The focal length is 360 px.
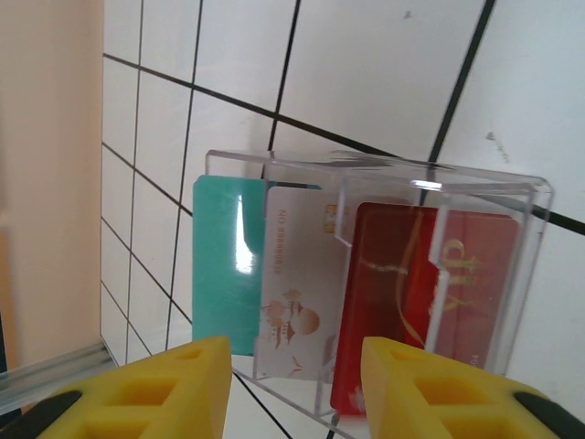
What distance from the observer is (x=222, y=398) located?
0.088 meters

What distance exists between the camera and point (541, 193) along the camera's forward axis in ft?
0.407

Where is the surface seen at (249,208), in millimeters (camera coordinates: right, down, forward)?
(-17, -5, 148)

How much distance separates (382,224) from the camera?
0.400ft

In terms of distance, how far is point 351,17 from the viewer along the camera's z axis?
0.169 metres

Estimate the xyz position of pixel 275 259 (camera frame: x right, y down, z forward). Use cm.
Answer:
(-0.6, 1.5, 14.8)

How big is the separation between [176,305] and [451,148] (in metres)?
0.286

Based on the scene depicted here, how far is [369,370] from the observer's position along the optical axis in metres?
0.086

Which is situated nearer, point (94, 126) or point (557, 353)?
point (557, 353)

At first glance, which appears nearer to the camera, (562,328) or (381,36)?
(562,328)

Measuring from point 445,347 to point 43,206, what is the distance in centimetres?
50.0

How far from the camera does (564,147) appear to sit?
0.387ft

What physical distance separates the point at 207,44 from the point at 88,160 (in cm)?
29.3

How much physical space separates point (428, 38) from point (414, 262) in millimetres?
92

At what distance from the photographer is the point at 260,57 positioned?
0.711 ft

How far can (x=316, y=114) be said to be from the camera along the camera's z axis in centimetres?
19.2

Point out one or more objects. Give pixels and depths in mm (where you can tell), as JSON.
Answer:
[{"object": "pale-faced credit card", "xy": [297, 292], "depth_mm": 145}, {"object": "teal credit card", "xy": [224, 265], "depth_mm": 157}, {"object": "clear plastic box", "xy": [513, 210]}]

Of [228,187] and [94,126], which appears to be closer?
[228,187]
